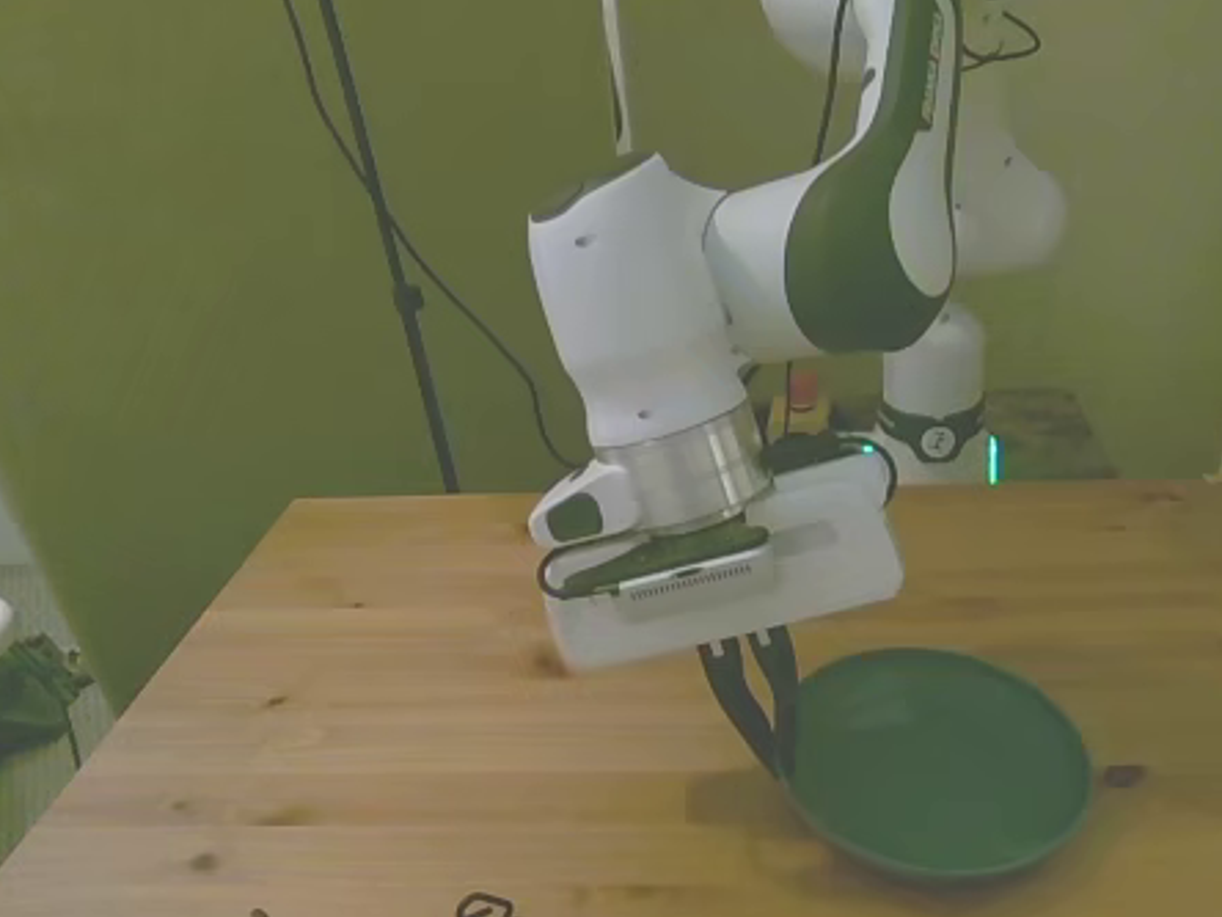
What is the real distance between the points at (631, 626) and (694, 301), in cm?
18.4
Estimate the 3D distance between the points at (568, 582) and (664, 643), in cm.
6.3
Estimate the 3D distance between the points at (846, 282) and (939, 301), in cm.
5.5
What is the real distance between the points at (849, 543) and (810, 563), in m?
0.02
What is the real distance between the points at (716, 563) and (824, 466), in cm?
7.8
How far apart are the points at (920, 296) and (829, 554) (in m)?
0.14
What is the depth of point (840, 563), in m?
0.57
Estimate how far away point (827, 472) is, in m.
0.57
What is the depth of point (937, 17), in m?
0.58
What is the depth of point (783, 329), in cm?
55.3
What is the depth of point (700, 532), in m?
0.56
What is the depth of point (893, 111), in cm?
53.8
